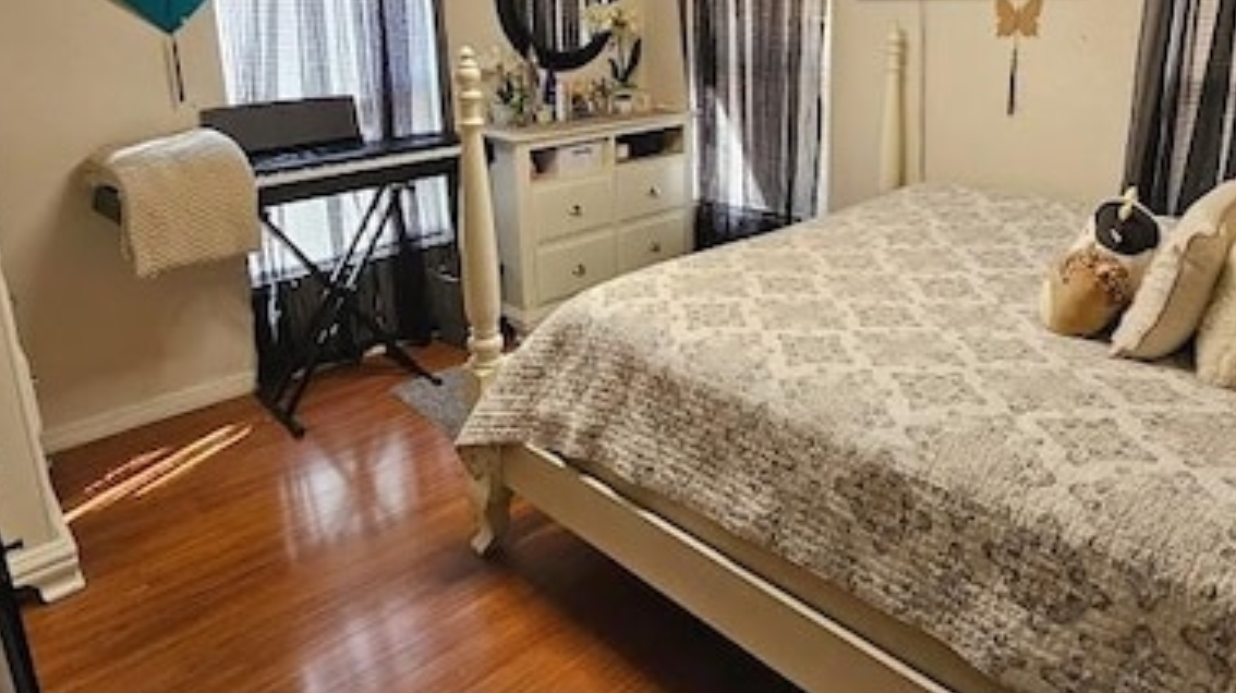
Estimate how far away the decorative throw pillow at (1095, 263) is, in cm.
200.6
